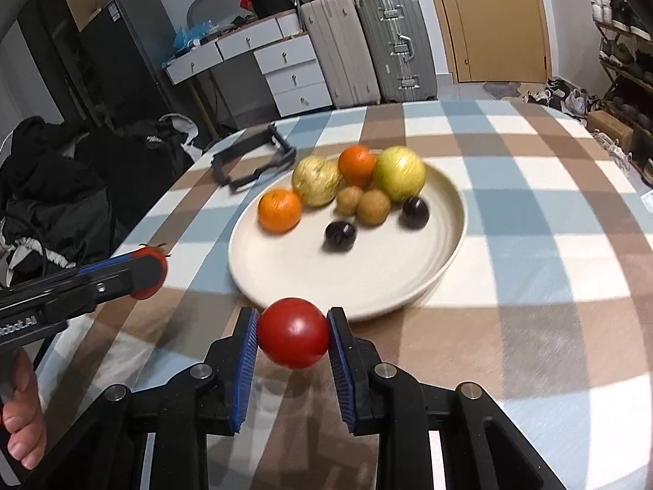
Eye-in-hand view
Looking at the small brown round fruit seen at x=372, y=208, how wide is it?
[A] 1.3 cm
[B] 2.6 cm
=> B
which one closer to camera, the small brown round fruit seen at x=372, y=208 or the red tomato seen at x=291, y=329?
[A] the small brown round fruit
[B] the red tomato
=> B
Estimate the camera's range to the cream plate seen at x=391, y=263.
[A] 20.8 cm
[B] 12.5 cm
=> A
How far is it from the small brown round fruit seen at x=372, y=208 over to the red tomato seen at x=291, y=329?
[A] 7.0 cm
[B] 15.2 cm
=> B
